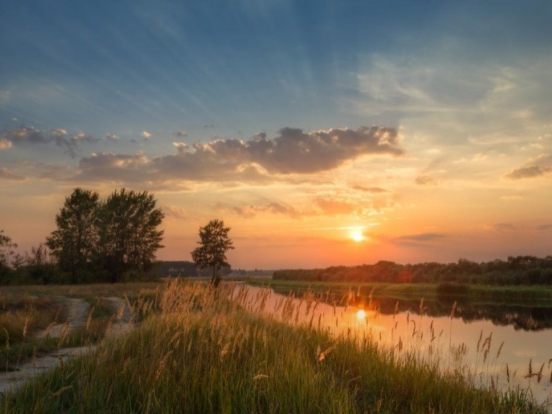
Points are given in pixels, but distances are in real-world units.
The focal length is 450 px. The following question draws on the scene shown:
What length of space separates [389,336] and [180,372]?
12.6m

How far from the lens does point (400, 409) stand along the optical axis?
6.64m

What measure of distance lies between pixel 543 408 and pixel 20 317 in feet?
52.4

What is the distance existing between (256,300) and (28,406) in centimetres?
540

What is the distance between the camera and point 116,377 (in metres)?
5.81

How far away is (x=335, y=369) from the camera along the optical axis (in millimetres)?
7885

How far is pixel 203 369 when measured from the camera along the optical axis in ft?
21.1

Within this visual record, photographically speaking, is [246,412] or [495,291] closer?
[246,412]

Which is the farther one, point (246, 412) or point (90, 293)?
point (90, 293)

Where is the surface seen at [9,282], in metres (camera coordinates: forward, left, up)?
(57.60, 35.65, -10.06)

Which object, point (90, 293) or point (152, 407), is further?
point (90, 293)

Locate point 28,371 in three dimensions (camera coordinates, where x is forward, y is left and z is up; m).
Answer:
(8.21, 4.70, -3.12)

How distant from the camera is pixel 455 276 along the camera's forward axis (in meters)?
66.5

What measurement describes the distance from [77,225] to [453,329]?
4918cm

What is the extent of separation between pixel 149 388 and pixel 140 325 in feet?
12.4

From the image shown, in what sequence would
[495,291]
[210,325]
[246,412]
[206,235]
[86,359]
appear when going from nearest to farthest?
1. [246,412]
2. [86,359]
3. [210,325]
4. [495,291]
5. [206,235]

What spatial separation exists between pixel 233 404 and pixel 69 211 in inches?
2338

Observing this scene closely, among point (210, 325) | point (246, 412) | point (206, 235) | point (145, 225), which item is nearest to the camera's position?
point (246, 412)

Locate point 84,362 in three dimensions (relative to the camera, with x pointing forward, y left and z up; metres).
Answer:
(6.45, 2.84, -2.30)

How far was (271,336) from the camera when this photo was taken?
9087 mm

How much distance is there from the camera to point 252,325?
427 inches

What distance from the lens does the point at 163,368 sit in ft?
16.5

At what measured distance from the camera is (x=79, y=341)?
39.0 feet
